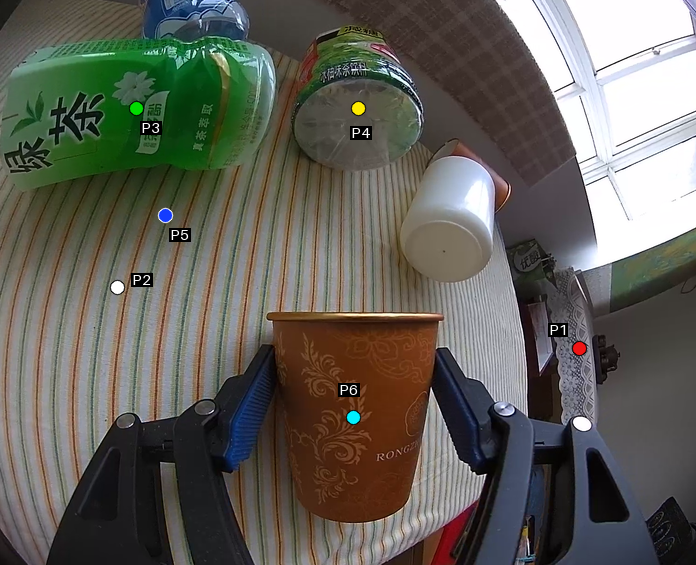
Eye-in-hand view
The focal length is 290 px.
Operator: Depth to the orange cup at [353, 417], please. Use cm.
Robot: 8.6 centimeters.
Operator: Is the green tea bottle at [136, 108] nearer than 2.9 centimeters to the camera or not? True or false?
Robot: False.
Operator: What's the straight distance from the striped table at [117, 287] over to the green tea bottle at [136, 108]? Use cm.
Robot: 7.3 centimeters.
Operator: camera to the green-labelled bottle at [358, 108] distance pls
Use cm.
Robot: 14.8 centimeters.
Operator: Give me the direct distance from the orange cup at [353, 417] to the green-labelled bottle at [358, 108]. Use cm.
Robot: 15.8 centimeters.
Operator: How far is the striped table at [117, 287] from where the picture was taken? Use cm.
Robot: 9.4 centimeters.
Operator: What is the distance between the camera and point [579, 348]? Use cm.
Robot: 83.1 centimeters.
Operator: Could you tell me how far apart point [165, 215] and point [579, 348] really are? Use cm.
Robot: 124.9 centimeters.
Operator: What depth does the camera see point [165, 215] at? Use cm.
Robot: 11.6 centimeters.
